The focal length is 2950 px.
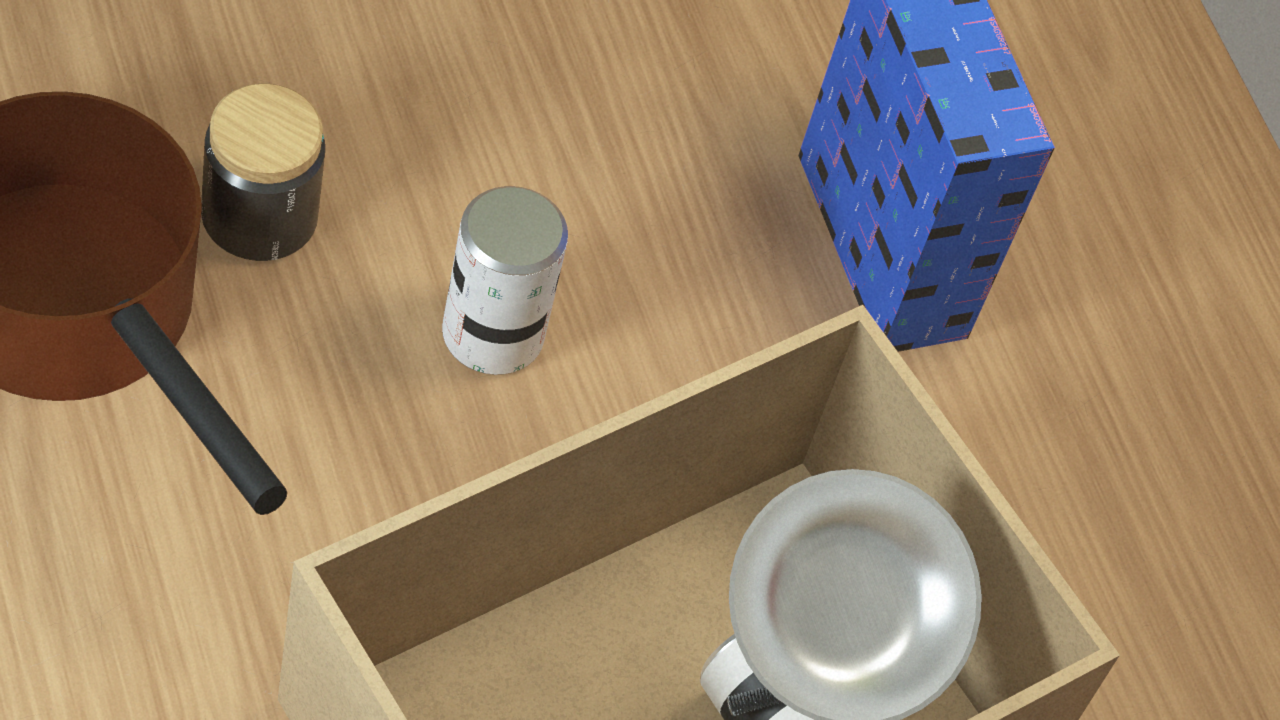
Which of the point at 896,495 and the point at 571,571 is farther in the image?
the point at 571,571

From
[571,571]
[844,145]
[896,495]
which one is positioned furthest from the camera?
[844,145]

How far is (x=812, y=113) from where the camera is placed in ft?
6.46

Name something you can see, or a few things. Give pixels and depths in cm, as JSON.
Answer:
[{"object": "jar", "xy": [262, 172], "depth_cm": 181.5}, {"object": "can", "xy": [504, 279], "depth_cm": 178.3}]

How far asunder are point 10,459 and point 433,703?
30.1cm

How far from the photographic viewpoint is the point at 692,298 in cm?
193.4

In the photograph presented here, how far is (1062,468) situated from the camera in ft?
6.26

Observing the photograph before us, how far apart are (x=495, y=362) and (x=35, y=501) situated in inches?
11.73

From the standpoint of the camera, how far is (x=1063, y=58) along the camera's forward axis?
82.50 inches

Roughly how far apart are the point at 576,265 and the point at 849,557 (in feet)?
1.12

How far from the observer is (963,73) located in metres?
1.79

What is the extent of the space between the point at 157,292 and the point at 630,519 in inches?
12.44

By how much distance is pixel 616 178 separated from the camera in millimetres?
1977

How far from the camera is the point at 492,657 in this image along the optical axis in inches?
69.55

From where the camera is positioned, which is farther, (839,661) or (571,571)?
(571,571)

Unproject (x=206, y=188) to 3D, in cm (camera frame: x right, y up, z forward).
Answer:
(-27.4, 10.8, 186.2)

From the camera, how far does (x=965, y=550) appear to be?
5.464 feet

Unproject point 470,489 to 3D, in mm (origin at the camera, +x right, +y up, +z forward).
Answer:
(-94, -72, 1633)
